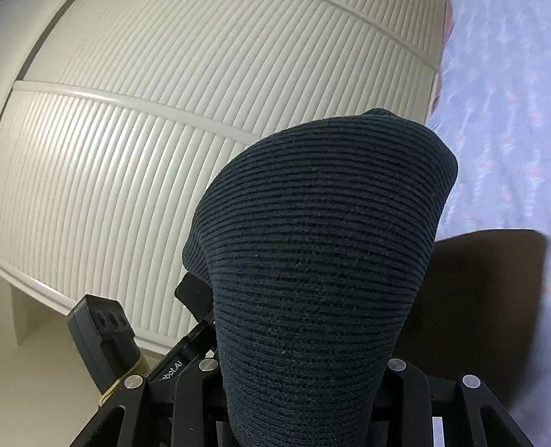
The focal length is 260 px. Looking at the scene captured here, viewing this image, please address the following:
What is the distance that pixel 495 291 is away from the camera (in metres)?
0.154

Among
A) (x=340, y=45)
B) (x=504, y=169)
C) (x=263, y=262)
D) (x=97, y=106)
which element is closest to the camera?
(x=263, y=262)

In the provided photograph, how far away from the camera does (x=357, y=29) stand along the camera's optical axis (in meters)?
0.975

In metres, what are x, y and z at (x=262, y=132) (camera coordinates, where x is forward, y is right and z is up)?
(0.949, -0.053, 0.346)

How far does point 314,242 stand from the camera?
5.6 cm

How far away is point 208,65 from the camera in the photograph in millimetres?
878

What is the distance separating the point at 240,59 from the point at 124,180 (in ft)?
2.148

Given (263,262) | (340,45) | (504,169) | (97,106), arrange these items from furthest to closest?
(340,45), (97,106), (504,169), (263,262)

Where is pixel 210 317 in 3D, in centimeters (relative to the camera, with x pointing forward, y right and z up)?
(19.8, -5.4, -7.6)

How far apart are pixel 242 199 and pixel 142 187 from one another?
978 millimetres

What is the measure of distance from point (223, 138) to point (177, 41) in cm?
51.8

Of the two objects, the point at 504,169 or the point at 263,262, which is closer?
the point at 263,262

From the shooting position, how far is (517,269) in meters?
0.145

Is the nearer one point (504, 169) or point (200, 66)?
point (504, 169)

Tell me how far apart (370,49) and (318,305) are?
1.367 metres

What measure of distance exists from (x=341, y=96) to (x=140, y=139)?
84.0 centimetres

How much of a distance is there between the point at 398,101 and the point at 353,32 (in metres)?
0.417

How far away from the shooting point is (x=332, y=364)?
0.170ft

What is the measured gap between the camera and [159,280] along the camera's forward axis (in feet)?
3.107

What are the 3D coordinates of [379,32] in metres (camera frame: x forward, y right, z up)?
(0.994, 0.500, 1.016)

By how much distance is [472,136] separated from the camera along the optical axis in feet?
0.946

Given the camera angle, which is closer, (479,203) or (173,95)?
(479,203)

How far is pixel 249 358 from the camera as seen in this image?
57mm
